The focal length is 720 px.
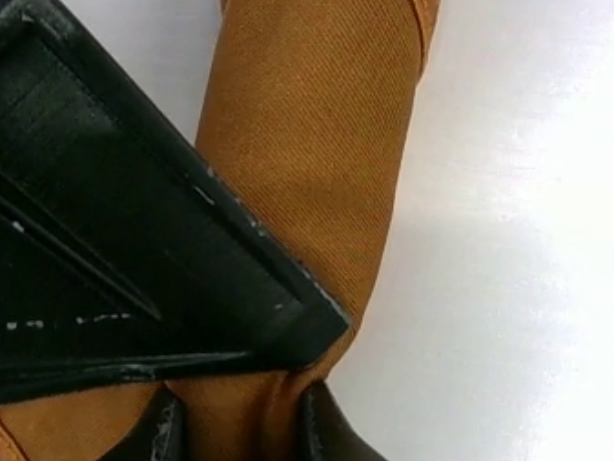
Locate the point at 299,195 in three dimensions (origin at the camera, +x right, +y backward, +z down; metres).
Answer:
(-0.002, -0.131, -0.006)

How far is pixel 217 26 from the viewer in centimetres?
15.8

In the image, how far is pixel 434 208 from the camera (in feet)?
0.479

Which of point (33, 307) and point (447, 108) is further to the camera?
point (447, 108)

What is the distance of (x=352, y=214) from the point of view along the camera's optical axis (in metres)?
0.135

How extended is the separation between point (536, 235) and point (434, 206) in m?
0.020

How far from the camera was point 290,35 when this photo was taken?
13.0cm

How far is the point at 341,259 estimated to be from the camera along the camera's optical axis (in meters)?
0.135

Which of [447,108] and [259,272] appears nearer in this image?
[259,272]

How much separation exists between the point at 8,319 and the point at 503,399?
95mm

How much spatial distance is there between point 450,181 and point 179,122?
6.0cm

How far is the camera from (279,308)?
0.121 metres

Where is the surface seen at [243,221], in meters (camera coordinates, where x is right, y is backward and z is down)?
(-0.010, -0.110, -0.001)

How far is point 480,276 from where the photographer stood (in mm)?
143

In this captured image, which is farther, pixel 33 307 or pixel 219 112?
pixel 219 112

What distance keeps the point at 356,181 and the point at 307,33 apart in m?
0.028

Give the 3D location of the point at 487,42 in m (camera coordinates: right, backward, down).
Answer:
(0.034, -0.144, -0.036)

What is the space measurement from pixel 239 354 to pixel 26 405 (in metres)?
0.076

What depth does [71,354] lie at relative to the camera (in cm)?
10.7

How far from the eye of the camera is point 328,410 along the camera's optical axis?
124mm

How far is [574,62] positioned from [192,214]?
80 mm
